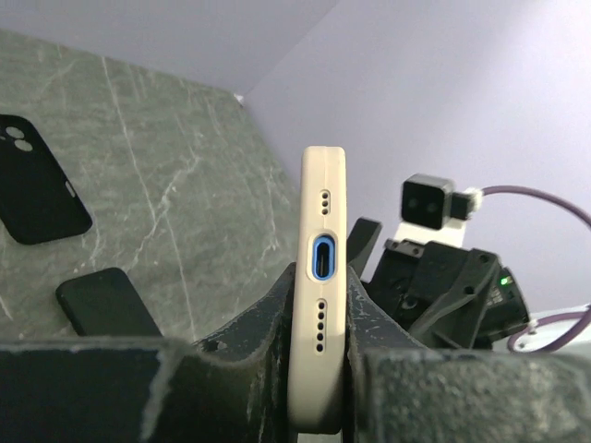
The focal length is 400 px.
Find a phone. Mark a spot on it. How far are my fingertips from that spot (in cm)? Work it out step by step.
Where the fingertips would meet: pixel (324, 270), depth ≈ 14.9 cm
Phone: pixel (316, 371), depth ≈ 4.2 cm
Ahead = object depth − fingertip depth = 4.2 − 14.9 = -10.7 cm
Right of the fingertips ≈ 0.4 cm
Down from the fingertips ≈ -0.2 cm
Total distance = √(ahead² + right² + down²) = √((-10.7)² + 0.4² + (-0.2)²) = 10.7 cm
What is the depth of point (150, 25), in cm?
63.1
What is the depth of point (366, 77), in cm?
85.7
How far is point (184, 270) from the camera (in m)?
0.51
